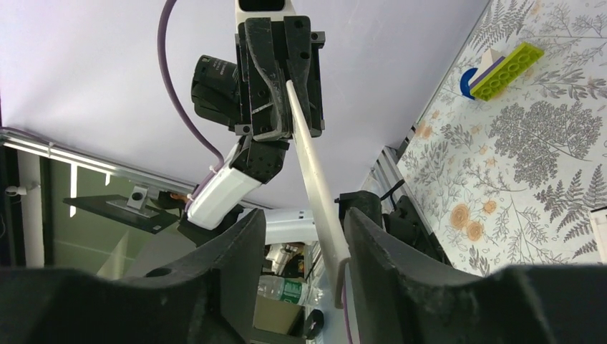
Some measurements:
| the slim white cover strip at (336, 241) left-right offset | right by 12 millimetres |
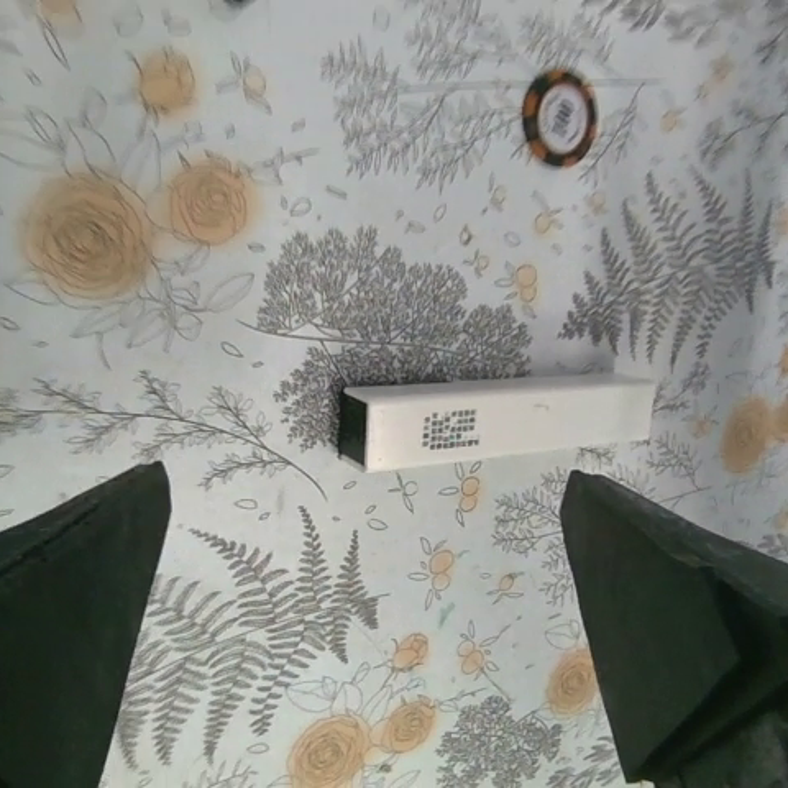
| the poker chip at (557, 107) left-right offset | right by 79 millimetres |
